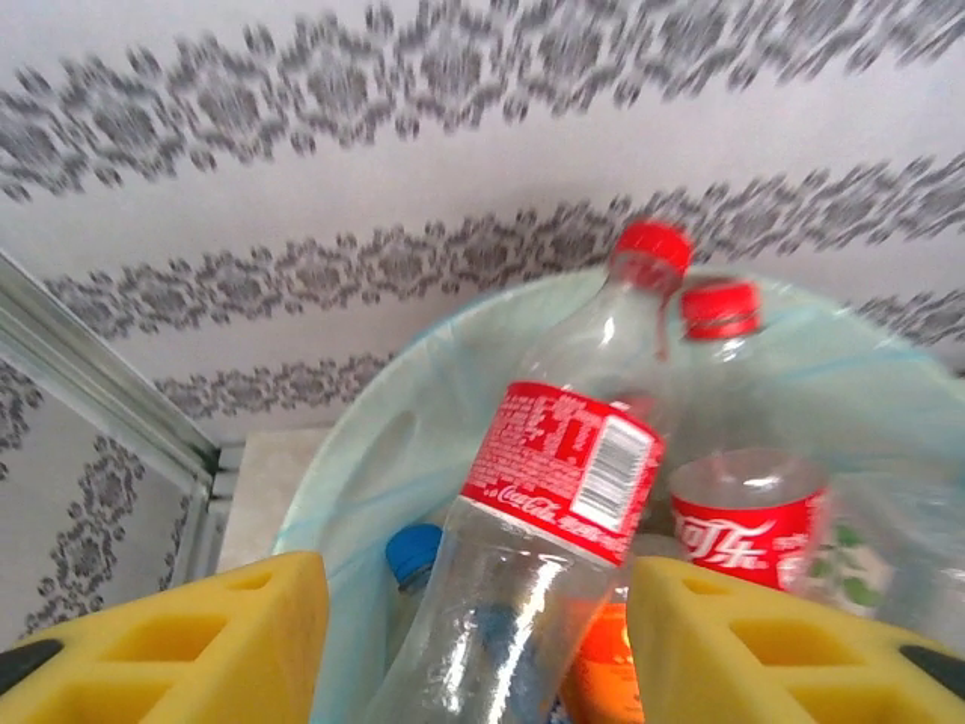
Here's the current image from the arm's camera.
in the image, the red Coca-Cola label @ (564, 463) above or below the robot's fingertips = above
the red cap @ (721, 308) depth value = 23.5 cm
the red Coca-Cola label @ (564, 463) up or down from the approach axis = down
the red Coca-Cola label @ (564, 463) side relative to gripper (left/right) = right
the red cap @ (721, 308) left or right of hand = right
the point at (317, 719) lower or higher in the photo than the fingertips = lower
